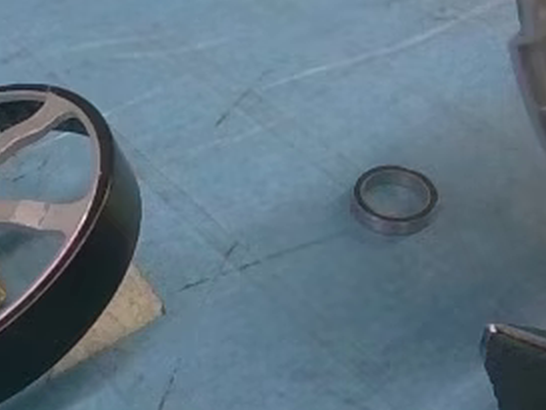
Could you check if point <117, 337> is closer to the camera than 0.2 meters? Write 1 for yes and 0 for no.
1
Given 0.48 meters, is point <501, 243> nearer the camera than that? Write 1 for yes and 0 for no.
1
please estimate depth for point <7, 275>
0.180 meters.
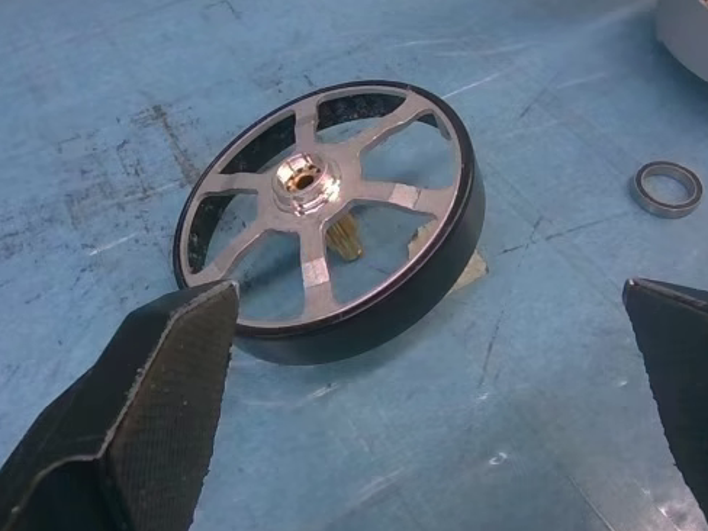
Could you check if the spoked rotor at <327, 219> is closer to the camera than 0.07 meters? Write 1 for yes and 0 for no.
0
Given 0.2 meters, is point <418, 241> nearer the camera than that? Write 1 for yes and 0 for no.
1
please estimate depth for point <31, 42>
0.261 meters.
